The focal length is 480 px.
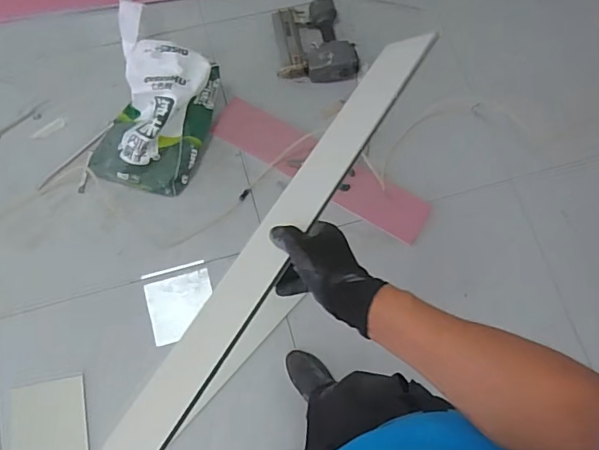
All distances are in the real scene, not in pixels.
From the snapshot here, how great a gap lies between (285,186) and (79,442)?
0.869 metres

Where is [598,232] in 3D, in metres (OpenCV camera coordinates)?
(0.921, 0.023, 1.477)

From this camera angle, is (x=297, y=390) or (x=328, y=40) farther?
(x=328, y=40)

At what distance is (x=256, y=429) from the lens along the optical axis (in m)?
1.249

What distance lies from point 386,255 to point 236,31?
0.786m

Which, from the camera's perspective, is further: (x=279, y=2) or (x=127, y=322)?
(x=279, y=2)

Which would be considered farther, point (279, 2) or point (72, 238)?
point (279, 2)

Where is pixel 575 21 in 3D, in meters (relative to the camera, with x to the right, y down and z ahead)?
(0.840, -0.620, 1.458)

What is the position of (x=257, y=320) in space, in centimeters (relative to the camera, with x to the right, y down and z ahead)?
(-11.3, 25.8, 129.3)

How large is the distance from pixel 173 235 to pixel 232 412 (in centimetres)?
50.0

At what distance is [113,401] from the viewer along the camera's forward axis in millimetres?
1270

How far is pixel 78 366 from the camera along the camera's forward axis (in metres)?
1.258

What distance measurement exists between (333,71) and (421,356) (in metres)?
1.099

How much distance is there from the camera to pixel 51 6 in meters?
1.395

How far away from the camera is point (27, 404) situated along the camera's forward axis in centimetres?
122.4

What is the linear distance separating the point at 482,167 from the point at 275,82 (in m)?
0.682

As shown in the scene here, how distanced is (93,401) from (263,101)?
0.998m

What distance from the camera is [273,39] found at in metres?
1.426

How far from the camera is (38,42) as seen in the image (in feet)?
4.512

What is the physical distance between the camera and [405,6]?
152.7cm

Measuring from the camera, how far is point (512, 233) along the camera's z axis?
1.394 m
